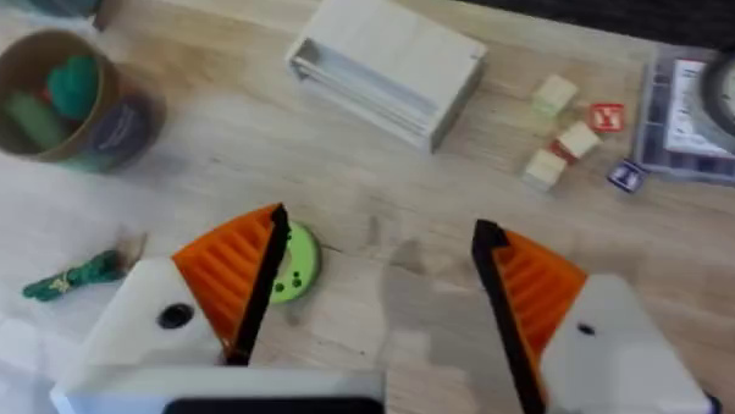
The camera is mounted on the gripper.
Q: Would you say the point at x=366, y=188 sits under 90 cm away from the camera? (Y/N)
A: Y
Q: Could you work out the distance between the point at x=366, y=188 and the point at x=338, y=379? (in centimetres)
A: roughly 38.3 cm
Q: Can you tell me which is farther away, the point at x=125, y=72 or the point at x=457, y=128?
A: the point at x=125, y=72
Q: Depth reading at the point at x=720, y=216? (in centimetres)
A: roughly 43.1 cm
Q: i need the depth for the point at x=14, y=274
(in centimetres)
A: roughly 53.5 cm
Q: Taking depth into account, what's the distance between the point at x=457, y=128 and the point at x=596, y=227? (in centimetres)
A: roughly 17.5 cm
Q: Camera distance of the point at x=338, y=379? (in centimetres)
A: roughly 11.3 cm
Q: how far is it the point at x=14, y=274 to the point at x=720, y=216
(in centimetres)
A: roughly 77.4 cm
